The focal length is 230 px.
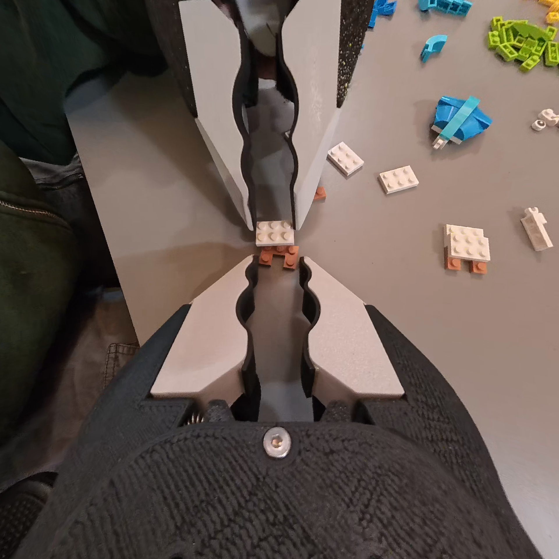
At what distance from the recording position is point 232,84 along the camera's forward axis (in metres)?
0.109

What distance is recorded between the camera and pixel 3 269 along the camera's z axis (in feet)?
0.592

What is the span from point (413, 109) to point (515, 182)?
0.094 meters

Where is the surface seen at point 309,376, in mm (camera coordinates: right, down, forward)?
(9, 31, 74)

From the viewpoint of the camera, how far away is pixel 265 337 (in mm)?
144

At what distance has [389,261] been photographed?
15.7 centimetres

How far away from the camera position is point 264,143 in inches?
7.20

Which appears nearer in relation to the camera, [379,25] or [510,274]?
[510,274]

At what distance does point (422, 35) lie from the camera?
0.213m

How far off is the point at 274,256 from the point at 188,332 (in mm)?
88

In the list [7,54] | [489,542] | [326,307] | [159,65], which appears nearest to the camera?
[489,542]

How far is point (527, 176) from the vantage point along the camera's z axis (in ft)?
0.567

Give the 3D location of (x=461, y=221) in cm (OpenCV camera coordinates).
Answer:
(12.7, -4.1, 16.4)

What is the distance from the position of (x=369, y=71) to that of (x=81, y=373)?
37.2 cm

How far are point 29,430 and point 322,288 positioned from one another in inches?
11.41

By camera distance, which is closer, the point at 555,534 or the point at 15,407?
the point at 555,534

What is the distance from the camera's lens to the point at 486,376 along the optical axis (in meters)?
0.137

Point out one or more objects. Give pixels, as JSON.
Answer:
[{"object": "small brown plate", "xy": [319, 193]}]
